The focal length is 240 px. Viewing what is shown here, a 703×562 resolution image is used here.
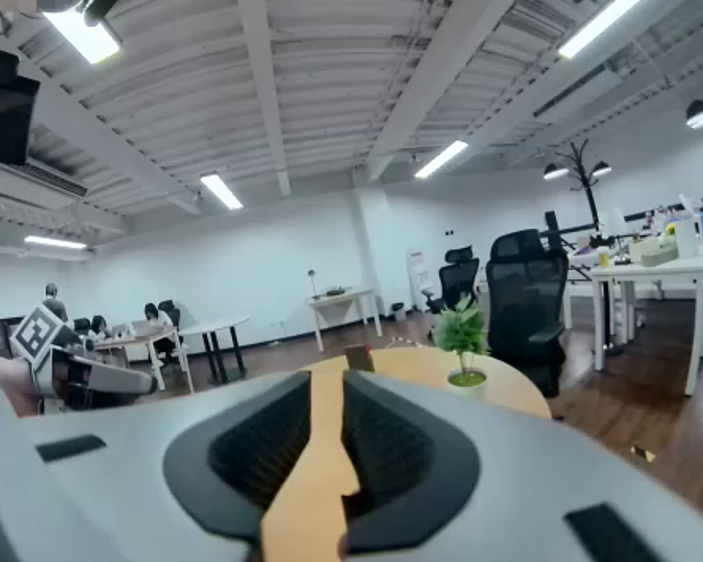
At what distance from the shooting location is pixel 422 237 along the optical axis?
4.758 meters

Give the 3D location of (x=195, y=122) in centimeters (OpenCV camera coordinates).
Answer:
(-163.2, -165.3, 184.9)

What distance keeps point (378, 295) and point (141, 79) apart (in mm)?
4436

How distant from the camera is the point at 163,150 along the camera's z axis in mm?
2082

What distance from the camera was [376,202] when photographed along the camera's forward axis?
4.294 m

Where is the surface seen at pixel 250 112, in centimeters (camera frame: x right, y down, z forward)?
(-105.7, -178.6, 201.6)

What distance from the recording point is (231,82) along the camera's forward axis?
151.8 cm

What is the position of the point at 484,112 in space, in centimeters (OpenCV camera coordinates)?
(217.3, -256.5, 299.1)

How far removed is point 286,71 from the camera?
161.6cm

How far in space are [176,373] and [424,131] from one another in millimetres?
5616

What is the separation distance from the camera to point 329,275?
4.352m

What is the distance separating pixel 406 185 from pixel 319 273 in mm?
2565

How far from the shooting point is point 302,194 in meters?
4.177

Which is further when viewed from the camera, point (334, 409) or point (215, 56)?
point (215, 56)

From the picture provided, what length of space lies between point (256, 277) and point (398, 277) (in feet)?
8.559

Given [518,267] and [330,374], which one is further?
[518,267]

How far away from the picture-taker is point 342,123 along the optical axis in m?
2.721

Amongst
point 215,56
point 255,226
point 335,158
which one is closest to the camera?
point 215,56

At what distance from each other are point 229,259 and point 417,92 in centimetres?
386.3

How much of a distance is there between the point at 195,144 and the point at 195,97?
828 millimetres

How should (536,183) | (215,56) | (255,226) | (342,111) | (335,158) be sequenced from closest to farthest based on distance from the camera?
1. (215,56)
2. (342,111)
3. (335,158)
4. (255,226)
5. (536,183)

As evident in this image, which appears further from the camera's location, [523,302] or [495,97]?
[495,97]

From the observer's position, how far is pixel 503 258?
1292mm
